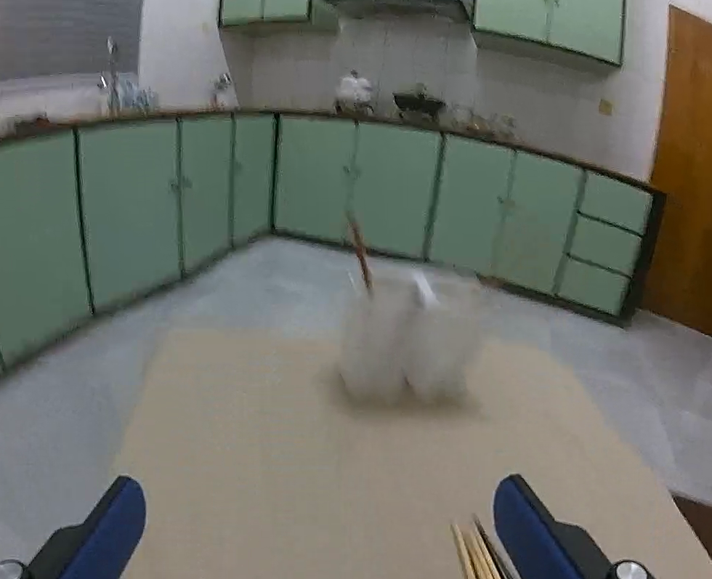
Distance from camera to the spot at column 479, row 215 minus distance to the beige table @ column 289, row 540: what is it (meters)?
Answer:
1.944 metres.
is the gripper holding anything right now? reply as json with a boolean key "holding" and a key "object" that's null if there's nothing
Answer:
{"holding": false, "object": null}
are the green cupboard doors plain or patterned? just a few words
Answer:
plain, with dark edges
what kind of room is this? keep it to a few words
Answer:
a kitchen
